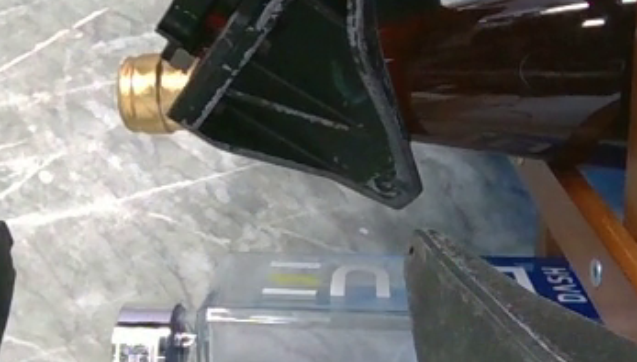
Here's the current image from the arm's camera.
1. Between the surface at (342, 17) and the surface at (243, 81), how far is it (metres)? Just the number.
0.036
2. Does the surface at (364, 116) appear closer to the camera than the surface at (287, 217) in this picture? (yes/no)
yes
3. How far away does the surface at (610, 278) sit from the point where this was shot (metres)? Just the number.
0.209
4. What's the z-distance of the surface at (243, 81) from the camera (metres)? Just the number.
0.232
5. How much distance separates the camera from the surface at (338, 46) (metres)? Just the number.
0.224
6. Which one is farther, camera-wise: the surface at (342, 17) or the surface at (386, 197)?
surface at (386, 197)
